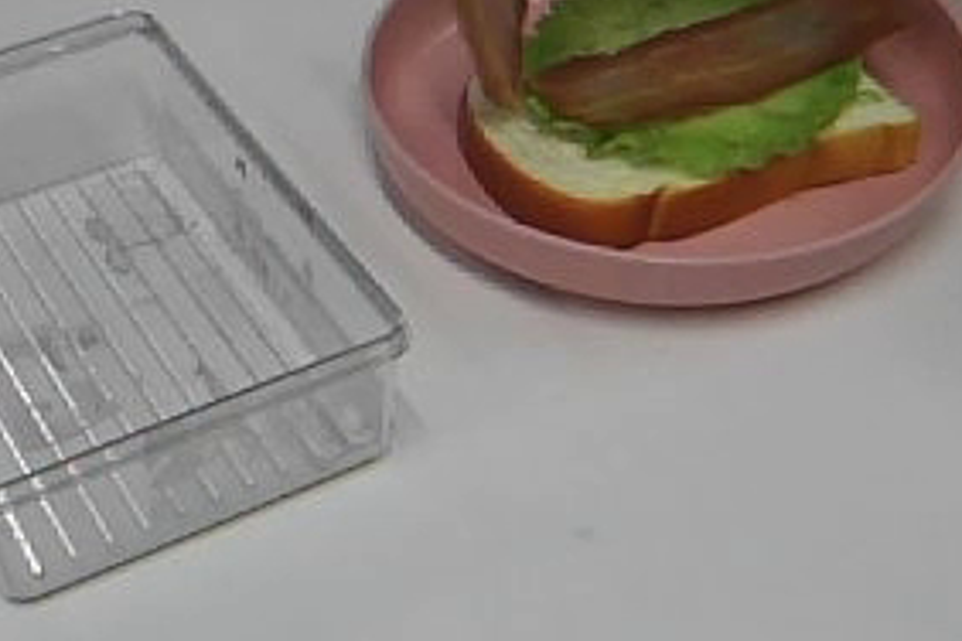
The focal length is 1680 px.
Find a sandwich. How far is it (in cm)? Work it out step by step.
Pixel: (663, 103)
Opposite edges: (459, 6), (889, 171)
Size in the image = sqrt((889 - 459)**2 + (171 - 6)**2) = 461 px
Real size ~ 15.3 cm
Distance = focal length * real size / size in the image = 1680 * 15.3 / 461 = 55.8 cm
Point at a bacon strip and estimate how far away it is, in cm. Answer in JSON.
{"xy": [817, 25], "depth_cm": 56.6}
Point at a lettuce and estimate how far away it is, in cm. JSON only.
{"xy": [595, 18], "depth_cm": 59.7}
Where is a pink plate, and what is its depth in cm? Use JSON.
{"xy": [817, 236], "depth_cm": 54.9}
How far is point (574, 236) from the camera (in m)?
0.548
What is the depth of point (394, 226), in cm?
56.9
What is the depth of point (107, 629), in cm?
45.9
